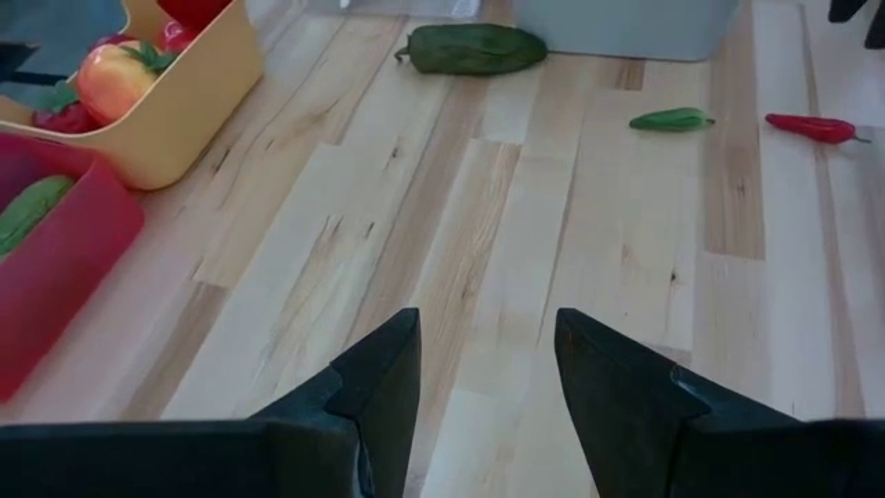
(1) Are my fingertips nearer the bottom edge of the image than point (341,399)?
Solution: No.
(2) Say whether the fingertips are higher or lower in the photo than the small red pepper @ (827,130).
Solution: Lower.
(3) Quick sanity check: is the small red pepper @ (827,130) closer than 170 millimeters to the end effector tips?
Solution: No.
